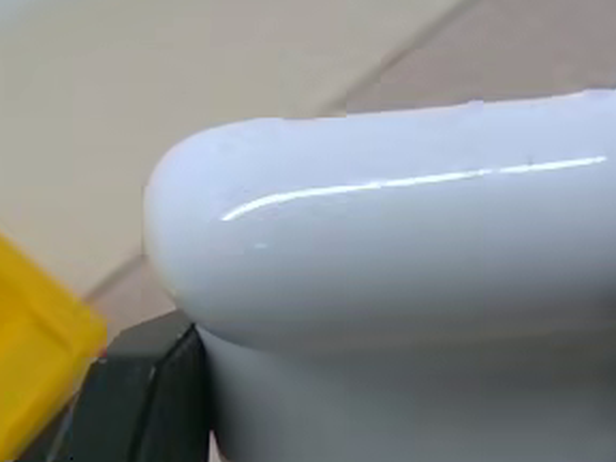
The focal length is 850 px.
1. quick q: point column 345, row 204 farther from cam than point column 503, row 35?
Nope
2. Is point column 610, row 97 more than 17 cm from where the picture was taken?
Nope
3. Estimate how far point column 488, row 356 lies from point column 503, row 35 in the physical scene. Measure in cm.
41
4. depth of point column 488, row 356
Measure in cm.
8
5. So how far away from us is point column 193, row 356 in this picture? Measure in cm.
9
